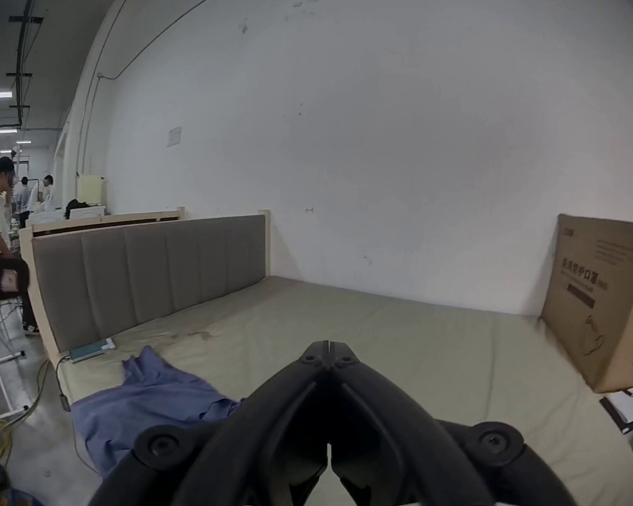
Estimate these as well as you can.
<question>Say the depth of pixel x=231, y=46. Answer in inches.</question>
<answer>around 51.9 inches</answer>
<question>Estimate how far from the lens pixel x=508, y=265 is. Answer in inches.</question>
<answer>around 34.0 inches</answer>
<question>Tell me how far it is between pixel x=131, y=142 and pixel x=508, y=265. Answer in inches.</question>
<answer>around 142.9 inches</answer>
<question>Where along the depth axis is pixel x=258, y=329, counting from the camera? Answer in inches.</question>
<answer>around 30.7 inches</answer>
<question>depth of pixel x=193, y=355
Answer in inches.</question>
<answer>around 23.4 inches</answer>
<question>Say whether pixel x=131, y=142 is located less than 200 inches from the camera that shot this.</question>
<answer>yes</answer>
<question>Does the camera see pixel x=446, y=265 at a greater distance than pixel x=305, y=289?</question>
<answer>no</answer>
